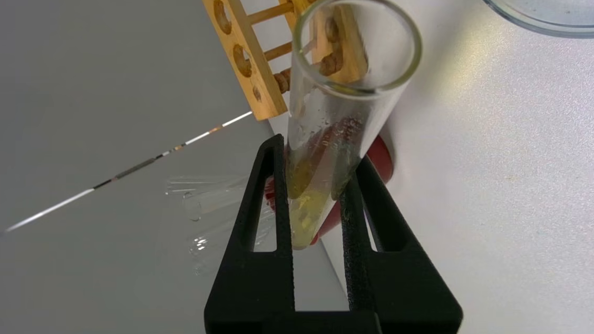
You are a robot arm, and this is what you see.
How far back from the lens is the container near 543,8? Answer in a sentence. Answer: That's 5.0 inches.
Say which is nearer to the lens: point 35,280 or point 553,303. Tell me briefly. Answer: Closer: point 553,303
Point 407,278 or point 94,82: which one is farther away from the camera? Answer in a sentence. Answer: The more distant is point 94,82.
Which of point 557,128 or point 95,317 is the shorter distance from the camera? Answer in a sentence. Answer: Point 557,128 sits closer.
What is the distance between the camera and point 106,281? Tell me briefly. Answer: Maybe 14.6 inches.
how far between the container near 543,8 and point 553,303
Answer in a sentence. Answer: It comes to 7.6 inches.
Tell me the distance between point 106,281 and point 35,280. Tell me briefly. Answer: Roughly 2.6 inches in a straight line.
